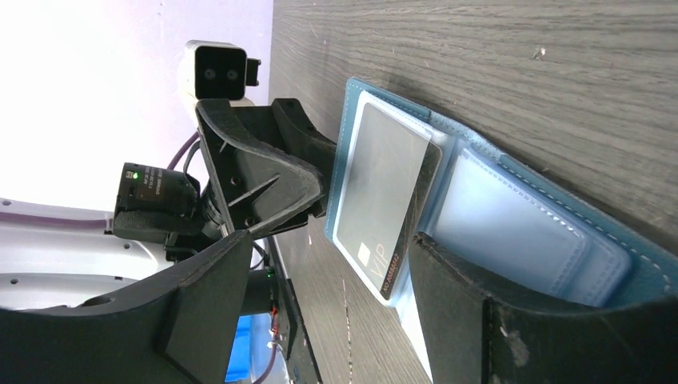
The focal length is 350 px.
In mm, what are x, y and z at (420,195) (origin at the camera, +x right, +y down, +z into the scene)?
(34, 0, 137)

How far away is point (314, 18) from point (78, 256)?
0.320 meters

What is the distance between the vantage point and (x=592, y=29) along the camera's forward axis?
0.290ft

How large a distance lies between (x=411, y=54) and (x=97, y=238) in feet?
1.066

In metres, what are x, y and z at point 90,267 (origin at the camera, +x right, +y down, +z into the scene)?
(-0.241, 0.070, 0.338)

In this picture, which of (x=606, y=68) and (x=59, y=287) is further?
(x=59, y=287)

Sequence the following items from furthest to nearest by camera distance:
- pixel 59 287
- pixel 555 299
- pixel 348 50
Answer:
1. pixel 59 287
2. pixel 348 50
3. pixel 555 299

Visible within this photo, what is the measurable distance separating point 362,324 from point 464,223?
0.138m

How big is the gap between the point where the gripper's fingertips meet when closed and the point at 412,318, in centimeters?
5.6

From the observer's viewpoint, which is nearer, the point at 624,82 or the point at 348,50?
the point at 624,82

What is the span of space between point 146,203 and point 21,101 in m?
0.457

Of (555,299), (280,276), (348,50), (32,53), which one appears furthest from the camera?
(32,53)

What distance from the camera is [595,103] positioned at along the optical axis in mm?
88

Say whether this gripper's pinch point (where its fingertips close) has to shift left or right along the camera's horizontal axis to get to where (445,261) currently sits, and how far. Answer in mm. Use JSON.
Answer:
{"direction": "right", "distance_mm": 37}

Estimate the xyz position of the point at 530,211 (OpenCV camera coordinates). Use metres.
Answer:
(0.056, 0.004, 0.099)

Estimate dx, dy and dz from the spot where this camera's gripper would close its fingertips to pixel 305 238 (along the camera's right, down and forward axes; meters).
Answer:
(-0.029, 0.028, 0.228)

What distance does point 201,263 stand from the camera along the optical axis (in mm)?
102

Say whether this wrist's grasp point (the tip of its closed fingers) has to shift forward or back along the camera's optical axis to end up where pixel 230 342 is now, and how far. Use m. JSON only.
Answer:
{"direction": "back", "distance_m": 0.028}

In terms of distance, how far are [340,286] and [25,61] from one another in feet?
1.981

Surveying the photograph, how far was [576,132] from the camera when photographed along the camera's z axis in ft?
0.306

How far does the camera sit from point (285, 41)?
1.469 ft

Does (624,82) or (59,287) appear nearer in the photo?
(624,82)

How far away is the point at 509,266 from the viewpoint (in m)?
0.106

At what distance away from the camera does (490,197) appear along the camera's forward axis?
4.40 inches

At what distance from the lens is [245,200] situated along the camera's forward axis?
8.72 inches

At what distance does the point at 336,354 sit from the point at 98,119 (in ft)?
1.864

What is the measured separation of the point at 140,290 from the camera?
82 mm
